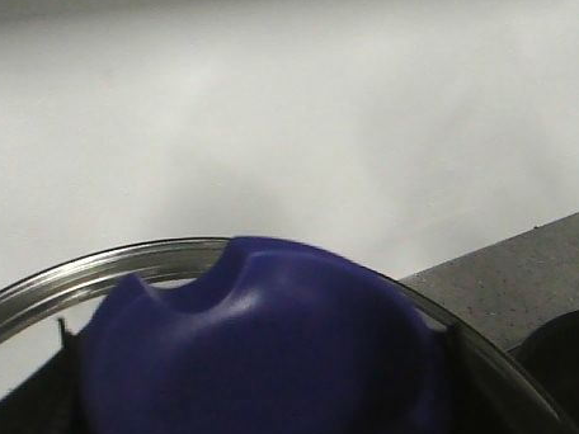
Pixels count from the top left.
Point (x=522, y=62): how much farther than point (x=306, y=419) (cm)? Round it. Write numbers in words. thirty-seven centimetres
how far point (x=88, y=377) from point (x=306, y=419)
[cm] Round it. Write numbers in words. four centimetres
Measure the straight-line distance from point (x=328, y=202) to point (x=66, y=348). [cm] Round it. Write numbers in words. thirty-six centimetres
Of point (x=66, y=348) and point (x=342, y=292), which lies nearer to the camera? point (x=66, y=348)
Is point (x=328, y=202) nearer the camera than point (x=88, y=377), or is it the reverse? point (x=88, y=377)
Tell me the distance from the camera to point (x=65, y=348). [cm] Round it. Write numbers in words. nine centimetres
